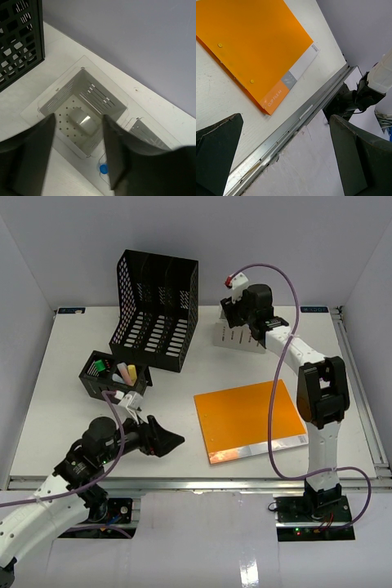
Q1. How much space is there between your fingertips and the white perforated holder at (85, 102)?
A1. Straight-line range from the fingertips to the white perforated holder at (85, 102): 13.3 centimeters.

